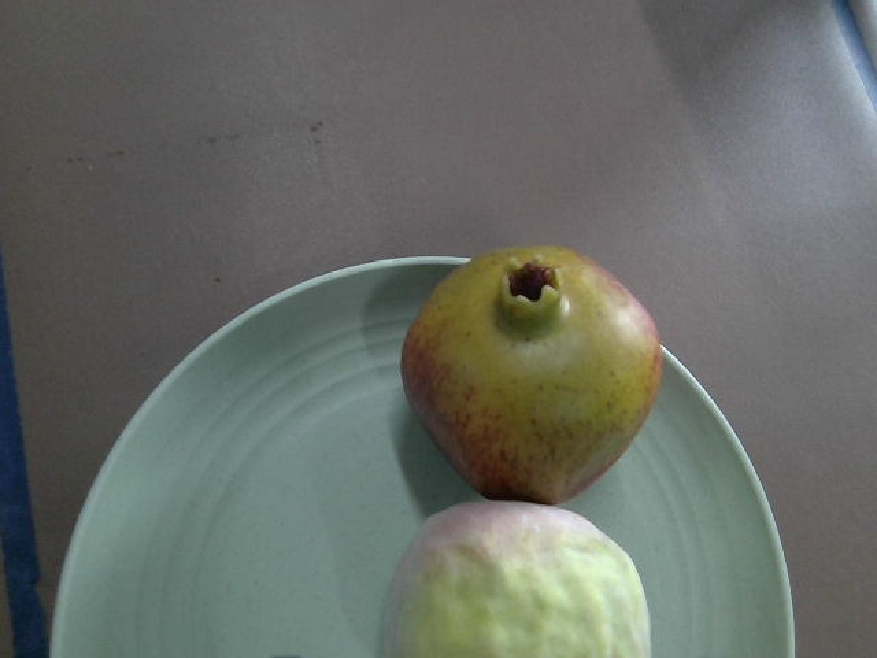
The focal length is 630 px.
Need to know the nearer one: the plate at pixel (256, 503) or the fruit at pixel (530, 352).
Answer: The fruit sits closer.
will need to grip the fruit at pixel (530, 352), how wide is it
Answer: Somewhere near 0.071 metres.
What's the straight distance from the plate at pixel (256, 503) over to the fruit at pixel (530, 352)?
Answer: Estimated: 0.109 metres.
